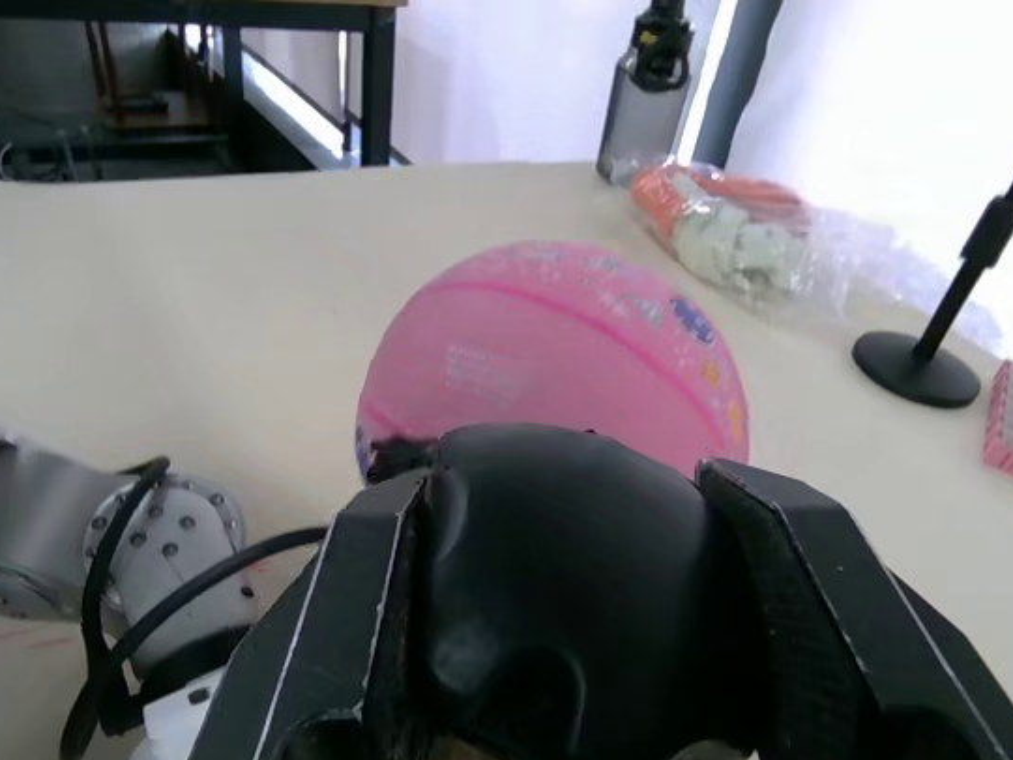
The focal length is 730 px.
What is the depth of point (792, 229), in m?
0.673
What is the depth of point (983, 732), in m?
0.057
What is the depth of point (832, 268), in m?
0.625
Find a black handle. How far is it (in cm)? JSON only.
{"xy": [566, 616], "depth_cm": 6.7}
